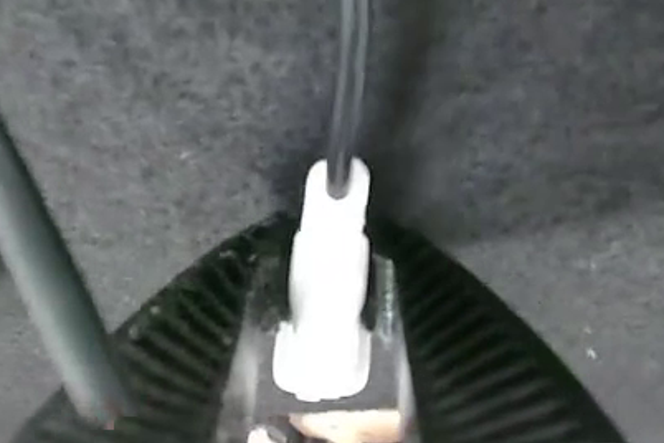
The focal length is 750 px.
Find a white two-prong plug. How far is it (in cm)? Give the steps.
Position in the image: (322, 283)
Edge pixels: (289, 280), (367, 280)
Span in pixels = 367 - 289 = 78 px
Real span ≈ 1.2 cm
Depth = focal length · real span / span in pixels = 750 · 1.2 / 78 = 11.5 cm
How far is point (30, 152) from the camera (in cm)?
11.1
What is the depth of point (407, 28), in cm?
8.8
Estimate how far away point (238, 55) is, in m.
0.093
